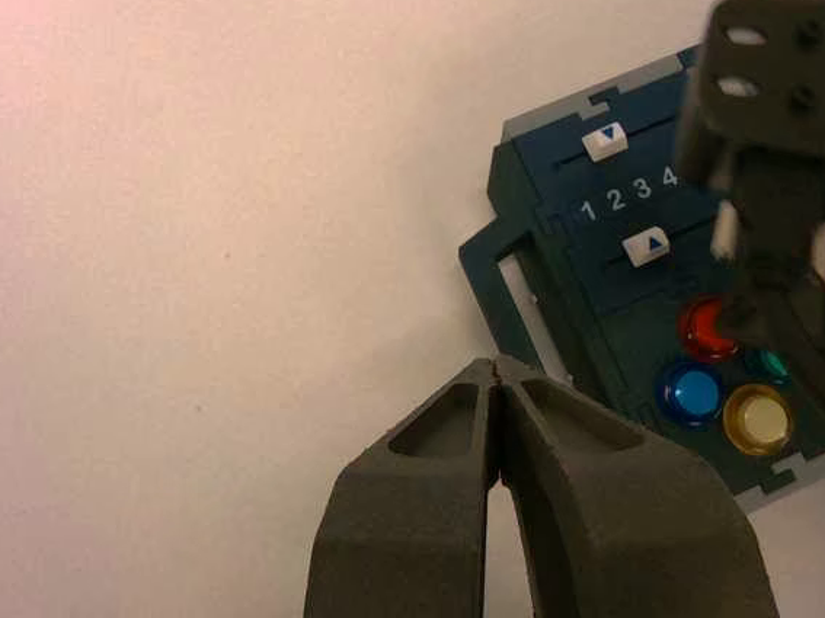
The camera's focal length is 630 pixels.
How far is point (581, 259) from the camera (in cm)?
30.8
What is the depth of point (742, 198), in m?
0.152
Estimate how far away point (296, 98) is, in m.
0.416
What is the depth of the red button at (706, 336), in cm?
30.0
